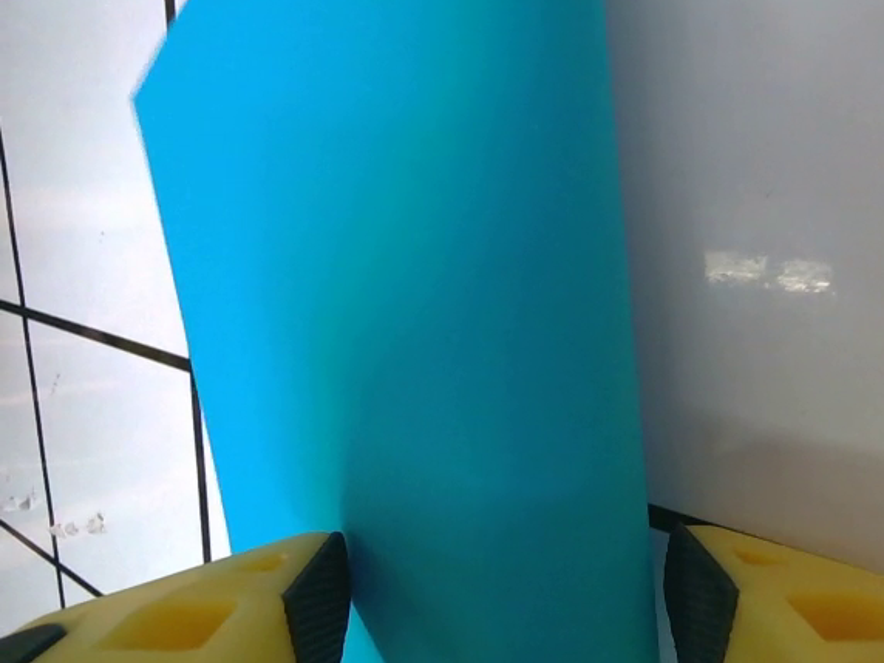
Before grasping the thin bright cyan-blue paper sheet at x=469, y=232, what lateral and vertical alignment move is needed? Left: 1 centimeter; up: 5 centimeters
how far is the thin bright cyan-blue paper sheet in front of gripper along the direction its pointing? Approximately 1 centimeter
